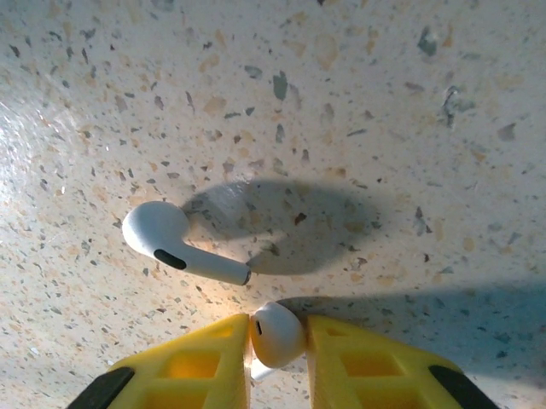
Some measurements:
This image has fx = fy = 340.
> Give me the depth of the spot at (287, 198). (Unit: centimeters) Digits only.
7.6
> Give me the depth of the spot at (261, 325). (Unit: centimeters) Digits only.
8.5
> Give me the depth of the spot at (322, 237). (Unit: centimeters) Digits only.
7.8
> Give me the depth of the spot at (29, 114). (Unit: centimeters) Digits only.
8.4
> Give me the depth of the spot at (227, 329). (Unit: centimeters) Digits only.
8.1
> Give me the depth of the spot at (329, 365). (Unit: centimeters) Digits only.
6.4
